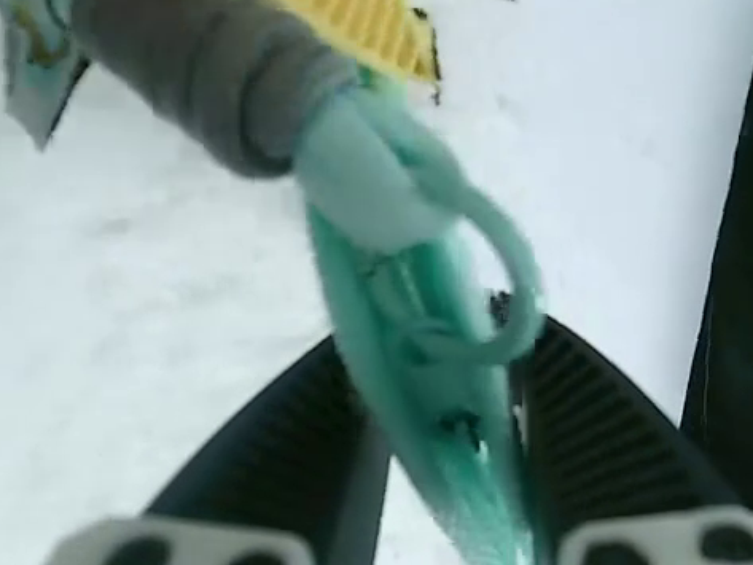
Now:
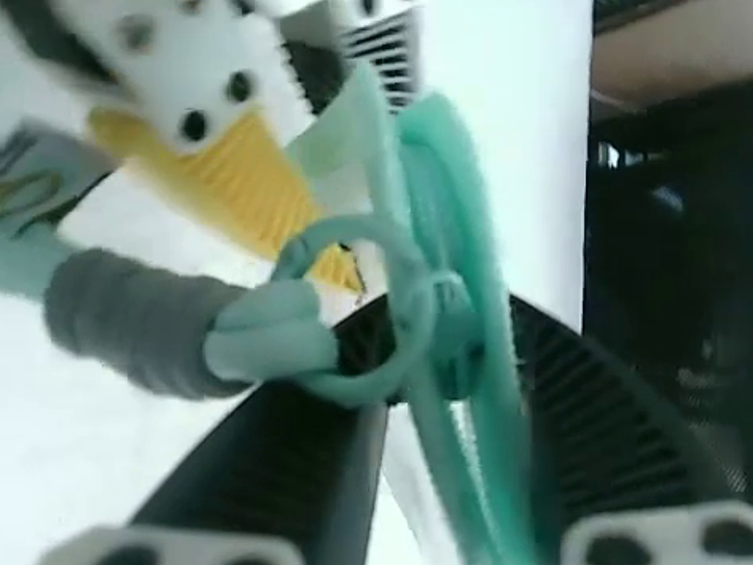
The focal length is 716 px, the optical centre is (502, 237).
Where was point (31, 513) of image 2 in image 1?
[42, 413]
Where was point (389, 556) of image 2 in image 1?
hidden
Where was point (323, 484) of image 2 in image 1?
on the gripper
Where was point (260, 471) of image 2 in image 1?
on the gripper
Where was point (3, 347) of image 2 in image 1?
out of view
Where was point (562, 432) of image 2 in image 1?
on the gripper
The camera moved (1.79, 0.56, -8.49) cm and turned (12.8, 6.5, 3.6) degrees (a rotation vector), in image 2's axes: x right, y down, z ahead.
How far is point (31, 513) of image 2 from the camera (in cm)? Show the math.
Same point in image 1: (42, 413)
Lens distortion: small
Without the rotation = (42, 413) rotated by (-12.8, -6.5, -3.6) degrees = (-116, 660)
Shift in x = -116 - 31 = -147 px
Pixels from centre = -116 - 502 = -618 px
Depth = (focal length × move right - pixels from centre × move ahead) / shift = (716 × 1.79 - (-618) × (-8.49)) / (-147) = (1281.64 - 5246.82) / (-147) = -3965.18 / (-147) = 27.0 cm
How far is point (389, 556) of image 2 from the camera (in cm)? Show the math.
Same point in image 1: hidden, so can't triangulate
Estimated depth ≈ 41.0 cm
